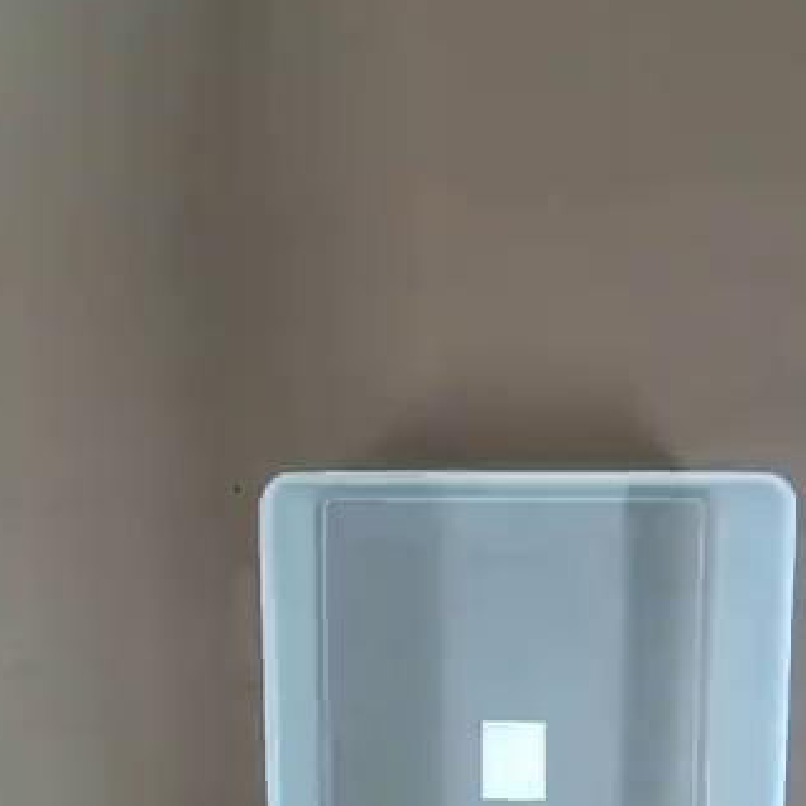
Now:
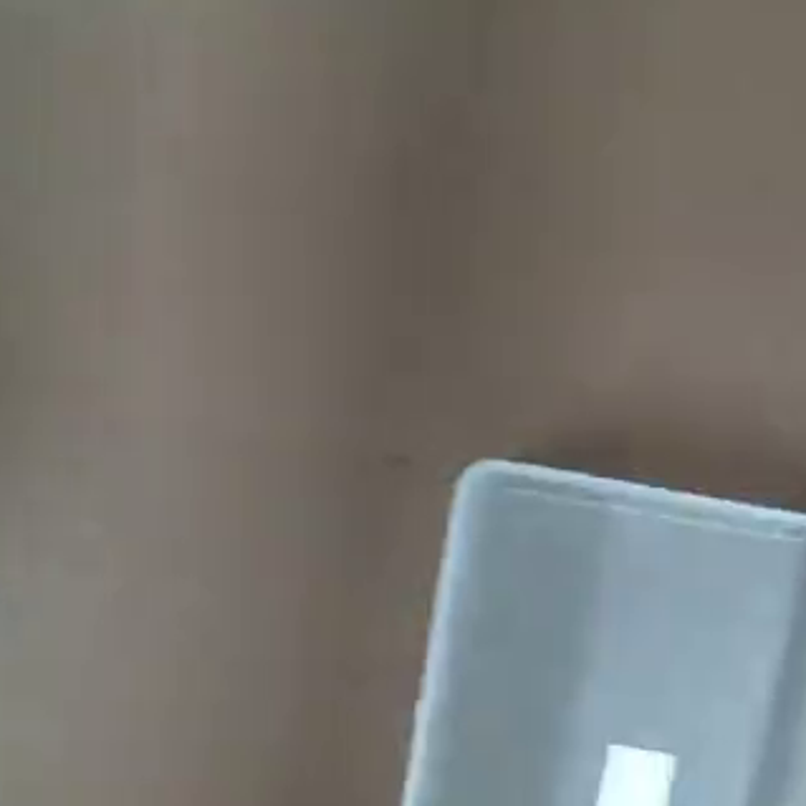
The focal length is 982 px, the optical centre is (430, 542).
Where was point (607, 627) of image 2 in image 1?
[458, 612]
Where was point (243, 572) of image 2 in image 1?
[108, 620]
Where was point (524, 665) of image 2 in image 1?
[387, 661]
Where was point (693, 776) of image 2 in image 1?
[566, 739]
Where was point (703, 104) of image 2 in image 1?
[452, 111]
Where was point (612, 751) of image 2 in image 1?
[486, 728]
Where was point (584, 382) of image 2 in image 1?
[392, 386]
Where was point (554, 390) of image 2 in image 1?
[365, 398]
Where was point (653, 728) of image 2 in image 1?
[521, 700]
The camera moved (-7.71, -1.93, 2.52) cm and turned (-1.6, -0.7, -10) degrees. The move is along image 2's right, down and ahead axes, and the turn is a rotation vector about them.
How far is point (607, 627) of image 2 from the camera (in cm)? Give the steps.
Match in image 1: (458, 612)
Lens distortion: small
With the camera's turn undone = (458, 612) rotated by (1.6, 0.7, 10) degrees = (460, 589)
Shift in x = 460 − 607 = -147 px
Pixels from centre = 460 − 430 = 30 px
Depth = (focal length × move right − pixels from centre × move ahead) ÷ shift = (982 × (-7.71) − 30 × 2.52) ÷ (-147) = (-7571.22 − 75.6) ÷ (-147) = -7646.82 ÷ (-147) = 52.0 cm
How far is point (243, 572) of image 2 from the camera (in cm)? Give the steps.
Match in image 1: (108, 620)
Lens distortion: small
With the camera's turn undone = (108, 620) rotated by (1.6, 0.7, 10) degrees = (115, 537)
Shift in x = 115 − 243 = -128 px
Pixels from centre = 115 − 430 = -315 px
Depth = (focal length × move right − pixels from centre × move ahead) ÷ shift = (982 × (-7.71) − (-315) × 2.52) ÷ (-128) = (-7571.22 − (-793.8)) ÷ (-128) = -6777.42 ÷ (-128) = 52.9 cm
